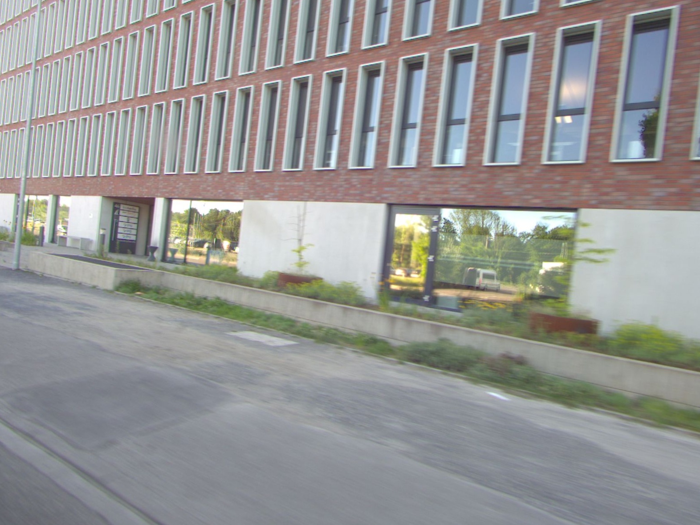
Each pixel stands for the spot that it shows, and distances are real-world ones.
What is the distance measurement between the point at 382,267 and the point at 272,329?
14.4ft

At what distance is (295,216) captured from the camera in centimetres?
1419

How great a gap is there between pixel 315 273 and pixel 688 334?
30.4 ft

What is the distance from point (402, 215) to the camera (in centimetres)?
1214

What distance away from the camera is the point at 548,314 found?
25.7 feet

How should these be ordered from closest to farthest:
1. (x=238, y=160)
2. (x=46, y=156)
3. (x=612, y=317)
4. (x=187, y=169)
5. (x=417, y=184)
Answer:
(x=612, y=317), (x=417, y=184), (x=238, y=160), (x=187, y=169), (x=46, y=156)

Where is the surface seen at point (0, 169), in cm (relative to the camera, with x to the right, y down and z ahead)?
(-2279, -581, 2940)

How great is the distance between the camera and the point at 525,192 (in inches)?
397

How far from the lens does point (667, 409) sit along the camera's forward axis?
5813mm

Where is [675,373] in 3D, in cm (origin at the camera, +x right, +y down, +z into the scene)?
(446, 147, 586)

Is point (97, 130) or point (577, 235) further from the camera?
point (97, 130)

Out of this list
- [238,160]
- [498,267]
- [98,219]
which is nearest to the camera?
[498,267]

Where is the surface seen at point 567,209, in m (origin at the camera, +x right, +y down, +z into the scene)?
(4.78, -1.10, 9.55)

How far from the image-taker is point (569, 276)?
308 inches

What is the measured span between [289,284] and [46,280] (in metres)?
7.93

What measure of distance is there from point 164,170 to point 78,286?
24.1 feet

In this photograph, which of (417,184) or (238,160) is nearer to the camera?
(417,184)

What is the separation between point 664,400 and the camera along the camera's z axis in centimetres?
592

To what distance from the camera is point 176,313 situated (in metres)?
9.94

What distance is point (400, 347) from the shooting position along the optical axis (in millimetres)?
8340

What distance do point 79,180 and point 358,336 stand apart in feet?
68.6

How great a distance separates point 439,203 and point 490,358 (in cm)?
508

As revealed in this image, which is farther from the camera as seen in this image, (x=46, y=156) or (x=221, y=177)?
(x=46, y=156)
